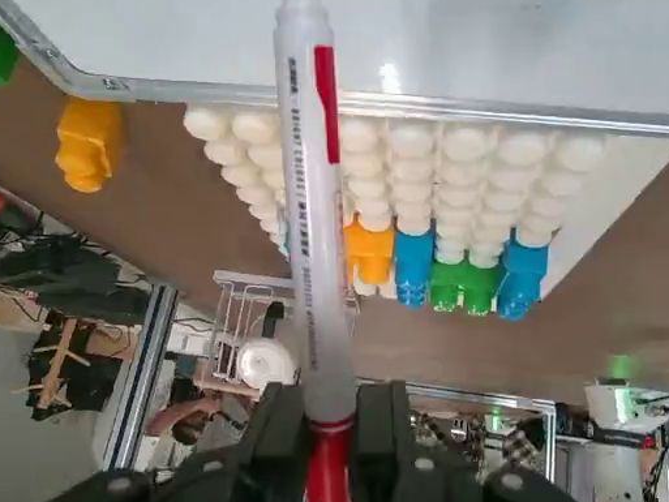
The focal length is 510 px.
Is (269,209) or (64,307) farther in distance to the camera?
(64,307)

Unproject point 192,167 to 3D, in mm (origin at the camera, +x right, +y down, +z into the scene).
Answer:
(-127, -75, 460)

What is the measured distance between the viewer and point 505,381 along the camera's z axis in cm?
150.1

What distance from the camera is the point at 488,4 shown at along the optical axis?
0.662 ft

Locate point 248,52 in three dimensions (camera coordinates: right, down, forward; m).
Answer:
(-0.043, -0.100, 0.257)

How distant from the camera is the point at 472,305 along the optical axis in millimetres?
464

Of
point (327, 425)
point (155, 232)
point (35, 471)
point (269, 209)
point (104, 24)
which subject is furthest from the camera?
point (35, 471)

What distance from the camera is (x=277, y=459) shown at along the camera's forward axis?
0.107 metres

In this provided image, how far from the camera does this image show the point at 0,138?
0.481 metres

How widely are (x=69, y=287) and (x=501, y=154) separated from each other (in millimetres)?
827

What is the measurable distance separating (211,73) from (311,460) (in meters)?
0.221

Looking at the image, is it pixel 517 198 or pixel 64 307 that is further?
pixel 64 307

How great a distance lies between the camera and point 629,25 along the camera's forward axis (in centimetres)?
19.6

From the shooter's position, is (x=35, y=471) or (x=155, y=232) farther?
(x=35, y=471)

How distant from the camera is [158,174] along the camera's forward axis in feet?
1.612

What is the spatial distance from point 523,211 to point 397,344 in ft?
2.762

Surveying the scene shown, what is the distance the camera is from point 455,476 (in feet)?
0.330

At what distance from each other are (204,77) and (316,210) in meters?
0.210

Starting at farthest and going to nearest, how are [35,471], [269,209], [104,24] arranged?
1. [35,471]
2. [269,209]
3. [104,24]

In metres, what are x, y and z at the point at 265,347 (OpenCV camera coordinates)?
(-0.096, 0.136, 0.723)

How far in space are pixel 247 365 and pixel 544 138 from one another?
1.868 ft

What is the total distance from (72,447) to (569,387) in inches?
139.43

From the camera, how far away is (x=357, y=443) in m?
0.113
